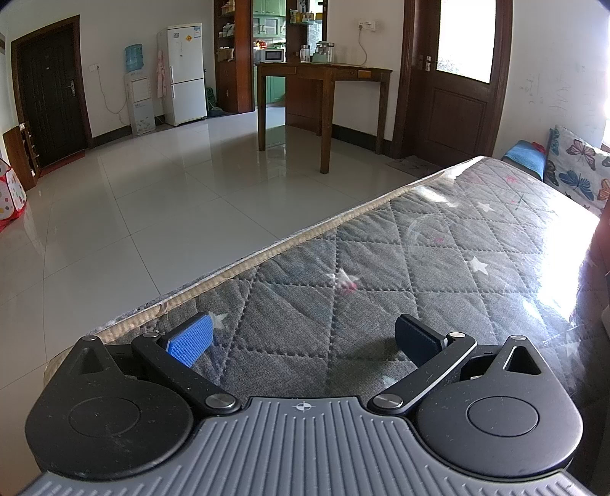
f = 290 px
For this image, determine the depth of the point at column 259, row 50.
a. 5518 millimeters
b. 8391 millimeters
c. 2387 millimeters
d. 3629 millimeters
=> d. 3629 millimeters
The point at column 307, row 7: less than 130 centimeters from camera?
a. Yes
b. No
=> b. No
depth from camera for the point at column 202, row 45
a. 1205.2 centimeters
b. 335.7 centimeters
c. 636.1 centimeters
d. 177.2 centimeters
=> b. 335.7 centimeters
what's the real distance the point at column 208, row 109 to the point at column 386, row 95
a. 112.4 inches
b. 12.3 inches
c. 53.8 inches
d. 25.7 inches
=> a. 112.4 inches
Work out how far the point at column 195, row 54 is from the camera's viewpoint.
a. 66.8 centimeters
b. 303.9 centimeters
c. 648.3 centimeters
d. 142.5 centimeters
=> b. 303.9 centimeters
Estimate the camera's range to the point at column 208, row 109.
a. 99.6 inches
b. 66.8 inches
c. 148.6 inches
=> c. 148.6 inches
